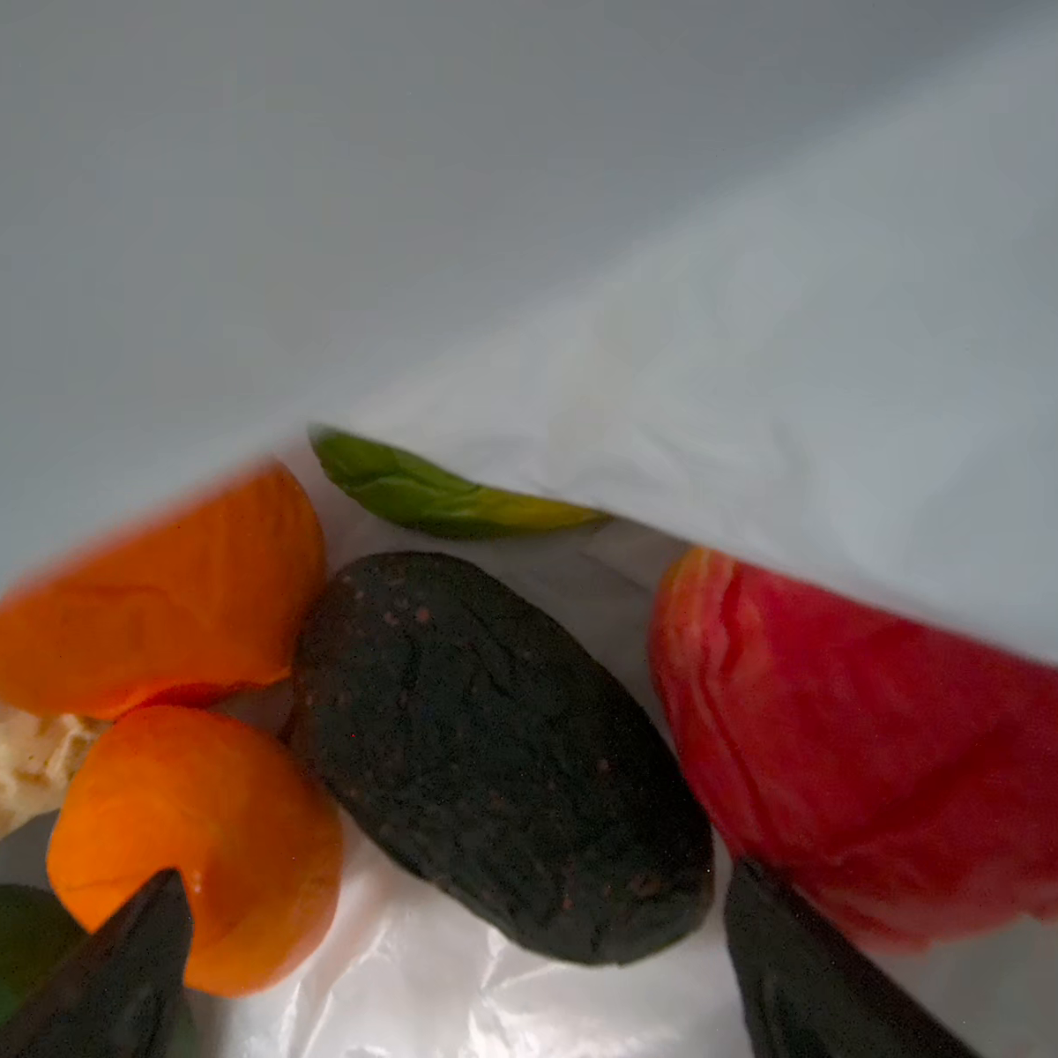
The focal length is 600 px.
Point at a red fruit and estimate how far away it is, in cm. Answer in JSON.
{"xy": [906, 749], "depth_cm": 8.2}
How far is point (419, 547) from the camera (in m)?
0.16
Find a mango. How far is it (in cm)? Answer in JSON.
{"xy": [438, 496], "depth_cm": 13.6}
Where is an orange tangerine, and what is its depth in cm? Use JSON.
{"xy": [201, 825], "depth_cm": 11.0}
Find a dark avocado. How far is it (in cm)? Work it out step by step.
Position in the image: (502, 761)
Endpoints: (404, 869), (600, 664)
Size in the image = sqrt((600 - 404)^2 + (869 - 664)^2) = 284 px
True size: about 5.1 cm
Depth = focal length * true size / size in the image = 600 * 5.1 / 284 = 10.8 cm
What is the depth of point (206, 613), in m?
0.11
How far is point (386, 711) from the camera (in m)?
0.11
